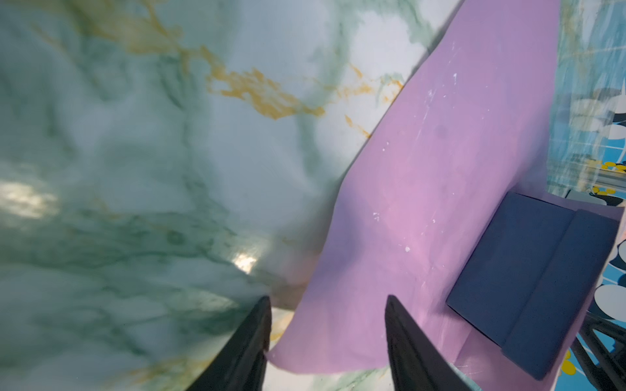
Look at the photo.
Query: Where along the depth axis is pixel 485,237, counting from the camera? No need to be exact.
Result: 0.22 metres
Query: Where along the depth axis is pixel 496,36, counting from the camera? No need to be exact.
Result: 0.13 metres
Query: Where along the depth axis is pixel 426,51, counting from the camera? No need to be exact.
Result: 0.10 metres
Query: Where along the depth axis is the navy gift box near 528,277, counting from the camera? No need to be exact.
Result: 0.19 metres
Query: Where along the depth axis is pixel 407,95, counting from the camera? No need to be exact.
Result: 0.10 metres
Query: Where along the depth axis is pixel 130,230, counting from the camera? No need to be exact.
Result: 0.06 metres
